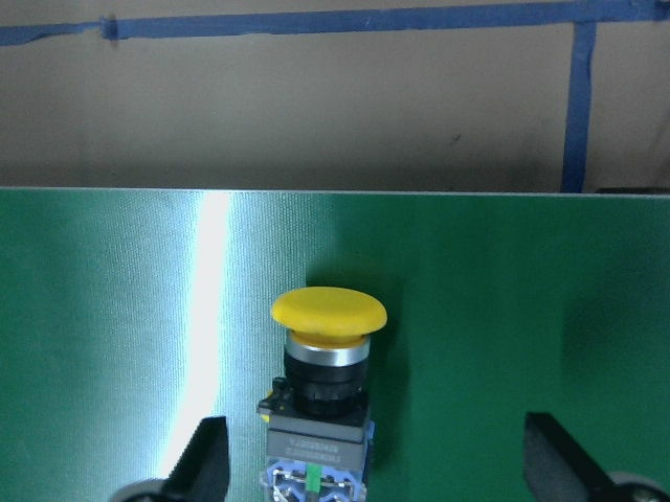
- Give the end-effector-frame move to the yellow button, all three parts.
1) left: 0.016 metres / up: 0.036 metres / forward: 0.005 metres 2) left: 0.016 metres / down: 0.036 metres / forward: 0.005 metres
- 1
